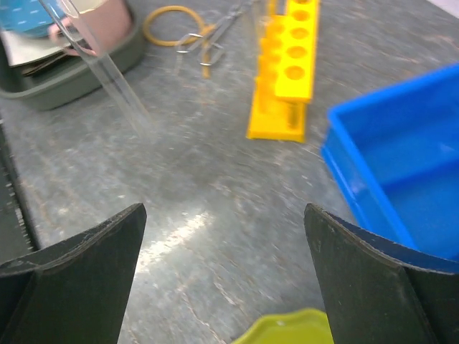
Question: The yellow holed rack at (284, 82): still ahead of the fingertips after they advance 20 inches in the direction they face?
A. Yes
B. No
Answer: B

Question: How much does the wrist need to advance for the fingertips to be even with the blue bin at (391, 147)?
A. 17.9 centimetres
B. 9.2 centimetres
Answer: A

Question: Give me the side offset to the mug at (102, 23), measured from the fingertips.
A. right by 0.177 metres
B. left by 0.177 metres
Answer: B

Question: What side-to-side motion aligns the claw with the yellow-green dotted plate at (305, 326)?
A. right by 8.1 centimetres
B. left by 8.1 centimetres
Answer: A

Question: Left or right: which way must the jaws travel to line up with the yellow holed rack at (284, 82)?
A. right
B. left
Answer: A

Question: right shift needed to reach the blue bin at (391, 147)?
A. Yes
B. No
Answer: A

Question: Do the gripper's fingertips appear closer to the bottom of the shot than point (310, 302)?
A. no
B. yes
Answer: A

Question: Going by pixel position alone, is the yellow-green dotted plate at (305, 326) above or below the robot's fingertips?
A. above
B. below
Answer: B

